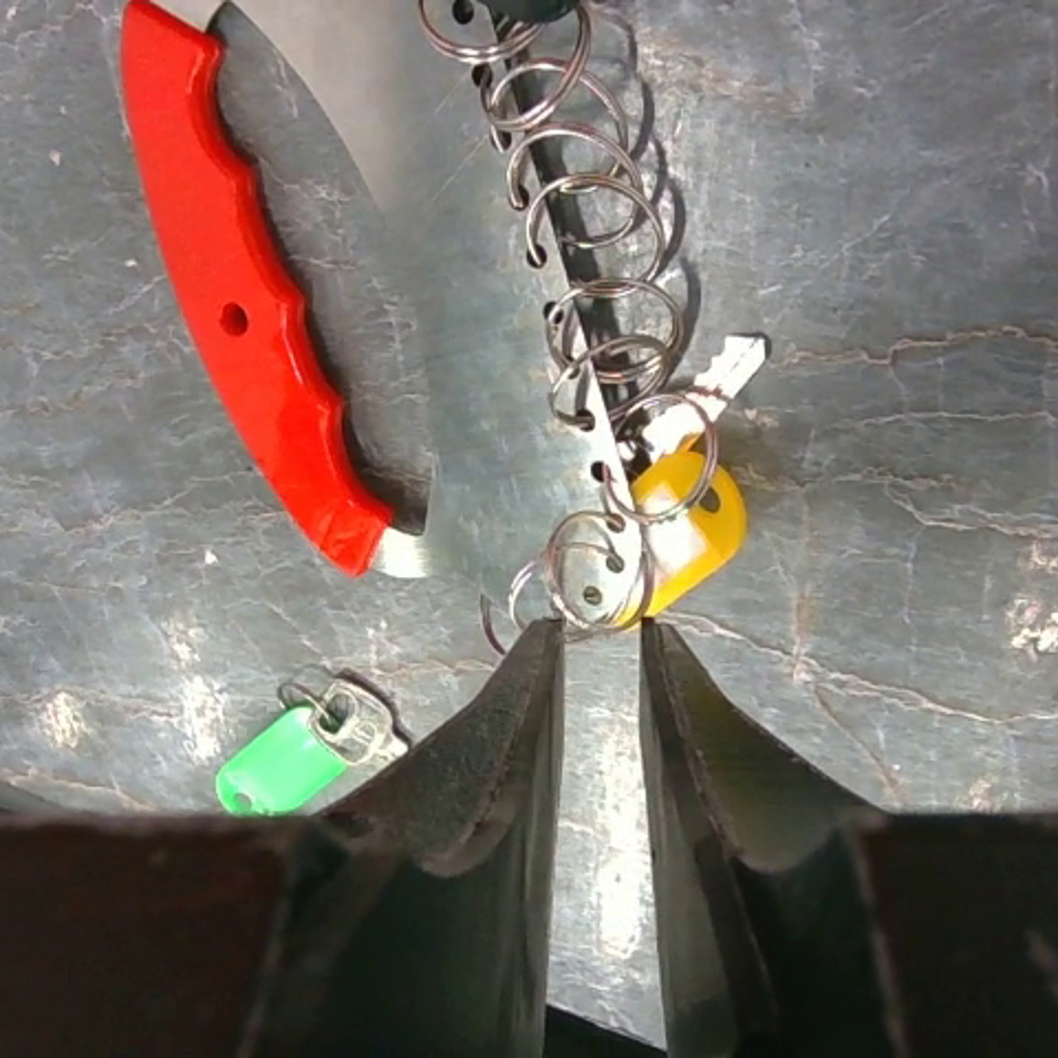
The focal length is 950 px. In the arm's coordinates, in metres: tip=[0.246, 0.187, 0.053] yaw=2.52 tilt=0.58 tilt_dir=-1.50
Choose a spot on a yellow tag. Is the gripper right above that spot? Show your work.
Yellow tag: at (691, 541)
Spot straight below the gripper: (666, 559)
Gap right in the picture ≈ 0.004 m
Gap up in the picture ≈ 0.004 m
Picture right, in the arm's axes = (cos(yaw), sin(yaw)) = (cos(2.52), sin(2.52)) = (-0.813, 0.582)
Picture up, in the arm's axes = (-sin(yaw), cos(yaw)) = (-0.582, -0.813)
Move = gap right × picture right + gap up × picture up = 0.004 × (-0.813, 0.582) + 0.004 × (-0.582, -0.813) = (-0.006, -0.001) m
Target = tip + move = (0.246, 0.187) + (-0.006, -0.001) = (0.240, 0.186) m
Length of the move = √((-0.006)² + (-0.001)²) = 0.006 m
Lined up (within 0.02 m)? 0.006 < 0.02, so yes
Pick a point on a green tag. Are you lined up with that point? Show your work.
Green tag: at (289, 765)
Spot straight below the gripper: (666, 559)
Gap right in the picture ≈ -0.107 m
Gap up in the picture ≈ -0.085 m
Picture right, in the arm's axes = (cos(yaw), sin(yaw)) = (cos(2.52), sin(2.52)) = (-0.813, 0.582)
Picture up, in the arm's axes = (-sin(yaw), cos(yaw)) = (-0.582, -0.813)
Move = gap right × picture right + gap up × picture up = -0.107 × (-0.813, 0.582) + (-0.085) × (-0.582, -0.813) = (0.136, 0.007) m
Target = tip + move = (0.246, 0.187) + (0.136, 0.007) = (0.382, 0.194) m
Length of the move = √(0.136² + 0.007²) = 0.136 m
Lined up (within 0.02 m)? 0.136 ≥ 0.02, so no
